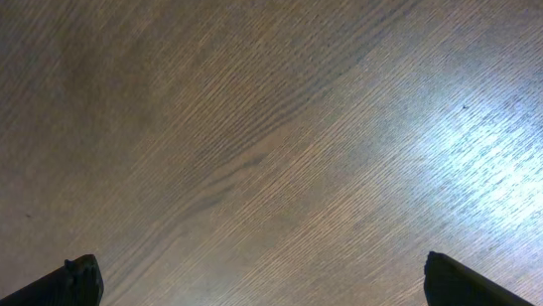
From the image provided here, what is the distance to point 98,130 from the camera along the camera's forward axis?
25.6 centimetres

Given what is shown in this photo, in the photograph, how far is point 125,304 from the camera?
0.302 meters

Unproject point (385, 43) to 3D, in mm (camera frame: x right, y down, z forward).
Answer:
(83, -80, 240)

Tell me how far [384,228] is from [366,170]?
56 mm

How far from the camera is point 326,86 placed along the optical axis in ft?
0.815

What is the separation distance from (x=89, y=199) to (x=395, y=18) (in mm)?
285

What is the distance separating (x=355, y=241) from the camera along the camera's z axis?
0.934 feet

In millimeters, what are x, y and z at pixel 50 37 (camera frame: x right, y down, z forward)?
(-169, -88, 236)

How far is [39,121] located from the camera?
253 mm

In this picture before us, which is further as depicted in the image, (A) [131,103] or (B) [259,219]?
(B) [259,219]

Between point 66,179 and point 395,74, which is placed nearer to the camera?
point 395,74

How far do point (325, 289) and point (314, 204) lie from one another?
8.7 centimetres

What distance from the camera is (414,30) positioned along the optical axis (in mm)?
238

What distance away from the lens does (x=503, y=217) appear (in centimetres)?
27.9

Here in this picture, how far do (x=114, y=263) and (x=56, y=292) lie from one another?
244 mm

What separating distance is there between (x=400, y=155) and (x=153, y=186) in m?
0.206

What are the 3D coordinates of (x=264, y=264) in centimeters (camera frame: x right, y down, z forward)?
(-0.7, 10.1, 29.0)

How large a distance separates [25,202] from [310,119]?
0.849 ft

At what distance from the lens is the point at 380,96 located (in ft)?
0.823

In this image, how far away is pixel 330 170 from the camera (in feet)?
0.875

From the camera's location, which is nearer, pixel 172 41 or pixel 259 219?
pixel 172 41
